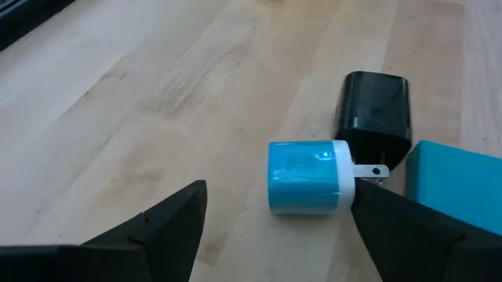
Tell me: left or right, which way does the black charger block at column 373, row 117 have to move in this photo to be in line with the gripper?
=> left
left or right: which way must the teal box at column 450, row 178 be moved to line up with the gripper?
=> left
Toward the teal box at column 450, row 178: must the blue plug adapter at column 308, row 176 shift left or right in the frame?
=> right
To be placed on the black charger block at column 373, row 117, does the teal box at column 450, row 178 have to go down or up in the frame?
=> up
